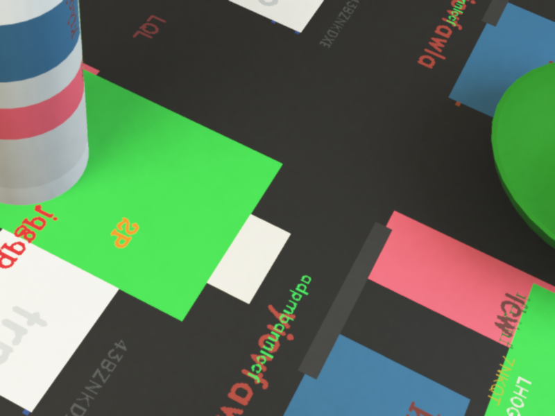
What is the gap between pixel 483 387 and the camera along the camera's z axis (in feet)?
1.44

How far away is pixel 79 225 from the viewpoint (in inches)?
18.09

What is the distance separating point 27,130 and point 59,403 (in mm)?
127

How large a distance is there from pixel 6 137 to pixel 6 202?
0.179 feet

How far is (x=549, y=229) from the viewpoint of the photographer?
490 millimetres

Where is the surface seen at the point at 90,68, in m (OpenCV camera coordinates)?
(-0.110, -0.082, 0.521)

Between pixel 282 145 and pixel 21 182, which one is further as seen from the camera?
pixel 282 145

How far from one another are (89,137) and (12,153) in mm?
72

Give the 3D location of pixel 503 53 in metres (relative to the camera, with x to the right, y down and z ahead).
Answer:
(0.146, -0.100, 0.575)

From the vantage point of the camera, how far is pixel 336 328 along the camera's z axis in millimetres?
446

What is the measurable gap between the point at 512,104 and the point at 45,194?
0.872 feet

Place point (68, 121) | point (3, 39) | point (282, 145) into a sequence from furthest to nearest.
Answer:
point (282, 145), point (68, 121), point (3, 39)

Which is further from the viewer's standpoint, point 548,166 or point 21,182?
point 548,166

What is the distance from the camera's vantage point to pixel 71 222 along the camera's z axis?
46.0 cm

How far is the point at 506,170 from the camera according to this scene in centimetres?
49.5

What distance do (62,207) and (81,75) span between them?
0.08 meters

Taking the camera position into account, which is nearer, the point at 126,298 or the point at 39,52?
the point at 39,52

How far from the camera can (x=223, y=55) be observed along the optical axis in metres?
0.54

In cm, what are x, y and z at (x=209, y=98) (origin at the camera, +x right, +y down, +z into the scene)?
(-4.0, -6.4, 52.0)

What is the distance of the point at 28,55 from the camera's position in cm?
37.7

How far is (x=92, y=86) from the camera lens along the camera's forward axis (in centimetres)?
51.3

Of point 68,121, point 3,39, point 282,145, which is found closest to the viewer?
point 3,39

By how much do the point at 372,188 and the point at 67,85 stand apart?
0.590 feet
